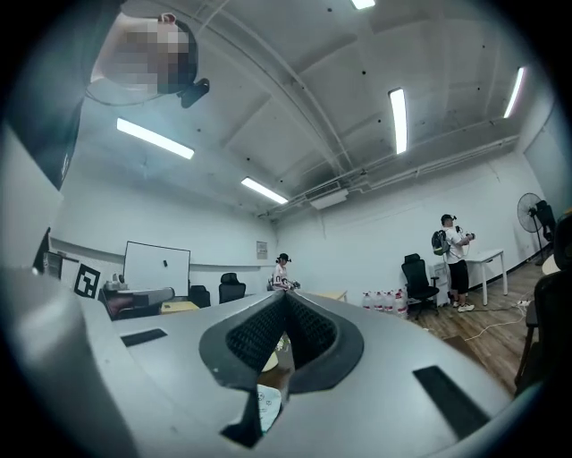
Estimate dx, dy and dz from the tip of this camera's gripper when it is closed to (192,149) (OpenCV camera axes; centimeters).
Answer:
(-133.5, -115.1, 145.7)

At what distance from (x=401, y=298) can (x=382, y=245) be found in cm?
124.6

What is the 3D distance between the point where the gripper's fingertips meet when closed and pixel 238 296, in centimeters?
234.0

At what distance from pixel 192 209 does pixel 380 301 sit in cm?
459.0

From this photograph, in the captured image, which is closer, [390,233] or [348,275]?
[390,233]

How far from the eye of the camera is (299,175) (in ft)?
10.84

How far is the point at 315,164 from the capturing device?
298.4cm

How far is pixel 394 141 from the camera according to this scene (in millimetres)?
2354

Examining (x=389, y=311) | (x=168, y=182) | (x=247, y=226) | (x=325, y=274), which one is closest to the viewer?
(x=389, y=311)

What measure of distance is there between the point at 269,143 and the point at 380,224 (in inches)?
119.54

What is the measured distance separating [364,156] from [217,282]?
4644 millimetres

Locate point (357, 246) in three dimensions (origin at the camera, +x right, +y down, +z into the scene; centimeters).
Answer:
(175.5, 50.1, 309.7)

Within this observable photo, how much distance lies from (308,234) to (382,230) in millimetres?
2010

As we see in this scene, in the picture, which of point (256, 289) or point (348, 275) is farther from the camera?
point (256, 289)

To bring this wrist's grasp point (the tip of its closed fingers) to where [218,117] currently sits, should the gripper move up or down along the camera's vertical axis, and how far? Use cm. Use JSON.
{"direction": "up", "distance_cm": 179.3}

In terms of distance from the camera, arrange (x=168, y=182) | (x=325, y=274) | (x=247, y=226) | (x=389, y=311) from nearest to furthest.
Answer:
(x=389, y=311)
(x=168, y=182)
(x=325, y=274)
(x=247, y=226)

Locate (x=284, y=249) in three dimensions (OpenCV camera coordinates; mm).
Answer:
(-45, 767, 4469)

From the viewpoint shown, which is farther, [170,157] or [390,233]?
[390,233]

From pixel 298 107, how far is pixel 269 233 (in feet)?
11.99

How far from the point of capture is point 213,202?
10.636 ft

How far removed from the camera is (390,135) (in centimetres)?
222.1

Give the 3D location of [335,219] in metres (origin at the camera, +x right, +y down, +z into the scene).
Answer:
(1.374, -0.183, 3.612)

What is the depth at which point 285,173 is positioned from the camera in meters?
3.16

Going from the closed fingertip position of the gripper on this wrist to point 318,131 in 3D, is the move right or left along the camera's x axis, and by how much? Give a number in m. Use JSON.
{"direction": "right", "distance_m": 0.569}

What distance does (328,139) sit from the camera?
7.901 feet

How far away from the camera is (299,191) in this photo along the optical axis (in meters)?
3.97

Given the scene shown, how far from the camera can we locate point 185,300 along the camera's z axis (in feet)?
6.93
